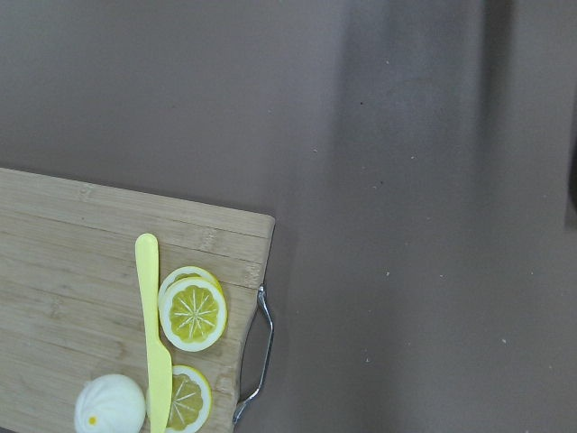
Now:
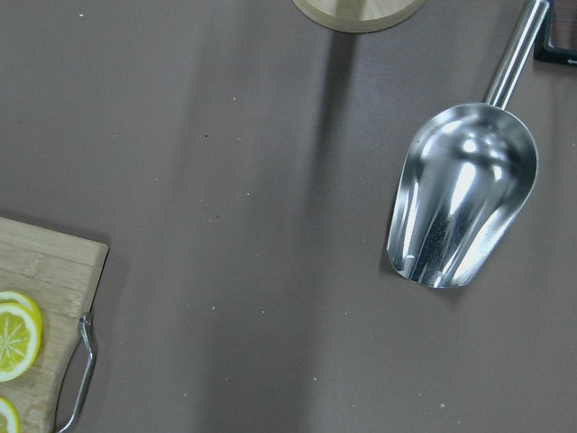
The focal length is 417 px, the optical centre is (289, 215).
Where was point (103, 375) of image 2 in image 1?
[282, 344]
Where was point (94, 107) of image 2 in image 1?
[244, 86]
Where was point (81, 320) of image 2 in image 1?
[259, 291]
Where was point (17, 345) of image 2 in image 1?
[206, 316]
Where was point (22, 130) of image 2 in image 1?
[177, 114]
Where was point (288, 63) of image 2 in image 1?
[440, 20]
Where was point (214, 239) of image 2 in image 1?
[380, 205]
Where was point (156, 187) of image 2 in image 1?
[315, 158]
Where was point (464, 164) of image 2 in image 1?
out of view
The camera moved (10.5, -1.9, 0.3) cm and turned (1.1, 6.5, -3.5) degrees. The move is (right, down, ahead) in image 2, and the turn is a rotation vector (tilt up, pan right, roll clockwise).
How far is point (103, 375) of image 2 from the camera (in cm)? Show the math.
Match in image 1: (282, 344)
Lens distortion: small
Corrected for the turn = (282, 344) rotated by (-1.1, -6.5, 3.5) degrees = (226, 352)
Shift in x = 226 − 103 = 123 px
Pixels from centre = 226 − 289 = -63 px
Depth = (focal length × move right − pixels from centre × move ahead) ÷ shift = (417 × 10.5 − (-63) × 0.3) ÷ 123 = (4378.5 − (-18.9)) ÷ 123 = 4397.4 ÷ 123 = 35.8 cm
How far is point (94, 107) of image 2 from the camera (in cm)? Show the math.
Match in image 1: (244, 86)
Lens distortion: small
Corrected for the turn = (244, 86) rotated by (-1.1, -6.5, 3.5) degrees = (204, 89)
Shift in x = 204 − 94 = 110 px
Pixels from centre = 204 − 289 = -85 px
Depth = (focal length × move right − pixels from centre × move ahead) ÷ shift = (417 × 10.5 − (-85) × 0.3) ÷ 110 = (4378.5 − (-25.5)) ÷ 110 = 4404 ÷ 110 = 40.0 cm
